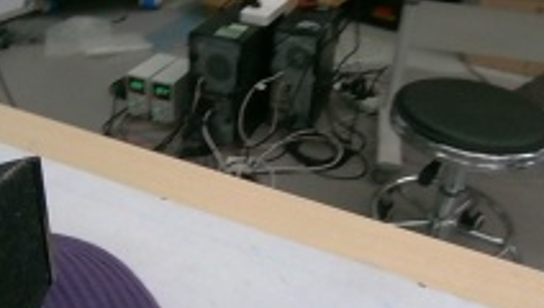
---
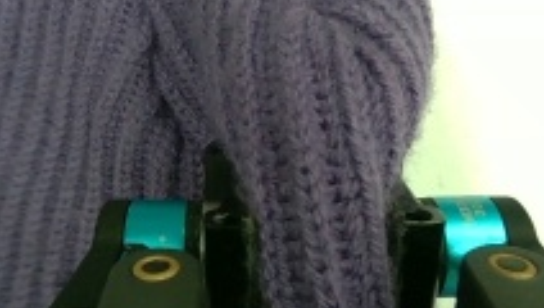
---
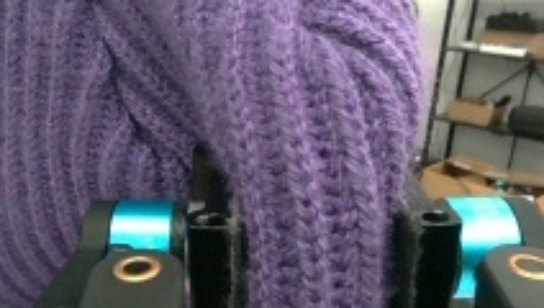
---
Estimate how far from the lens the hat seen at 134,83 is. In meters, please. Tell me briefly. Somewhere near 0.10 m.
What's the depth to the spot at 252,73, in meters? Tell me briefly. The spot at 252,73 sits about 0.08 m away.
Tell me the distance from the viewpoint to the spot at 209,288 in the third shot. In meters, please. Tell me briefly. Looks like 0.08 m.
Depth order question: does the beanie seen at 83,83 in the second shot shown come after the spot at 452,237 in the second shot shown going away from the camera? Yes
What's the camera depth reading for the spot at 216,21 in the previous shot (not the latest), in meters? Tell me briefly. It's about 0.09 m away.
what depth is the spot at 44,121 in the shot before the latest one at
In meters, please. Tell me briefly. Somewhere near 0.10 m.
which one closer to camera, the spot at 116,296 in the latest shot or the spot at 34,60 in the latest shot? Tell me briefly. The spot at 116,296 in the latest shot is closer to the camera.
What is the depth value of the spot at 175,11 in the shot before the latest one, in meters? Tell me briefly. Its depth is about 0.10 m.
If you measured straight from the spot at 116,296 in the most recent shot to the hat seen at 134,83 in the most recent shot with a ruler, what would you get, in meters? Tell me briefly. ~0.04 m
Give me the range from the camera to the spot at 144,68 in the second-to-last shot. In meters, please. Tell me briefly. I'd say 0.11 m.
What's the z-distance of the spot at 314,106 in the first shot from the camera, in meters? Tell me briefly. It's 1.87 m away.
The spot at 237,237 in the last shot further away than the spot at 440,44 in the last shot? No
